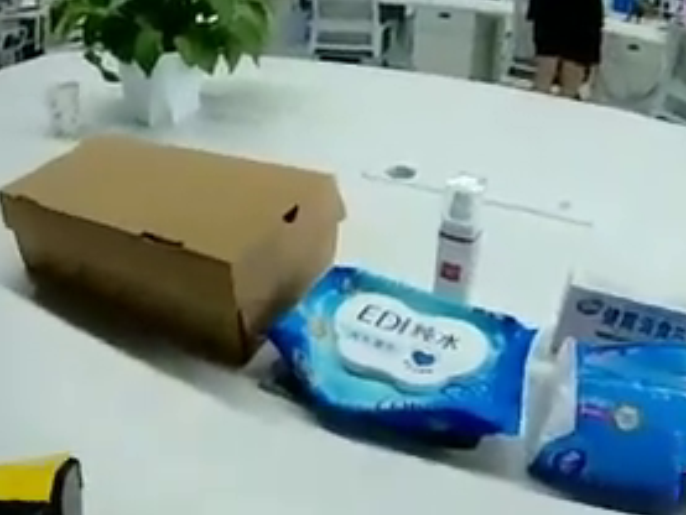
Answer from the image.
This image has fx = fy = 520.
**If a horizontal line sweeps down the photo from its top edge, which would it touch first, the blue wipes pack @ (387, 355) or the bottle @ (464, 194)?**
the bottle

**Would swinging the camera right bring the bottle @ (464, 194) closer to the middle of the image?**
yes

